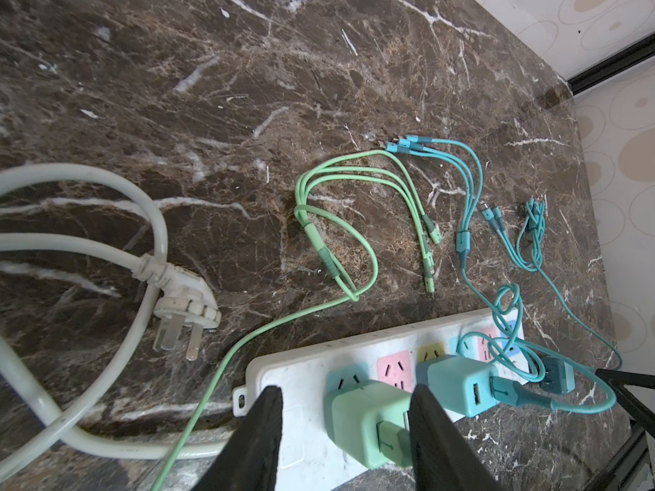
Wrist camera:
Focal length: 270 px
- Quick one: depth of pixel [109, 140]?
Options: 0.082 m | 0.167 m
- 0.167 m
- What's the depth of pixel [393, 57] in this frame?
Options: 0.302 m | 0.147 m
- 0.302 m
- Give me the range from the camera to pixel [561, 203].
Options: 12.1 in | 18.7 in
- 18.7 in
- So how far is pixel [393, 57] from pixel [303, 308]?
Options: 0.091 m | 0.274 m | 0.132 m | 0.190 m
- 0.274 m
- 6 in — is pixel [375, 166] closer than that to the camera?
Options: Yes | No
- No
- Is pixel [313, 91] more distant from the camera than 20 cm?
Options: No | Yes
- Yes
